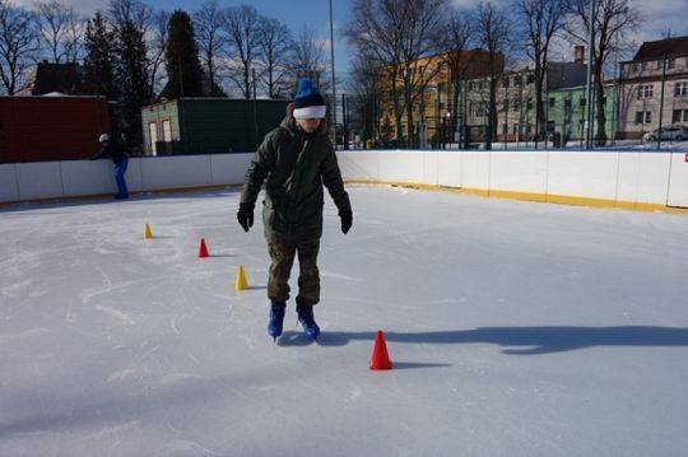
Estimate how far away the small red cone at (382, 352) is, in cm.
274.8
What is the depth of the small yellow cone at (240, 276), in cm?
432.4
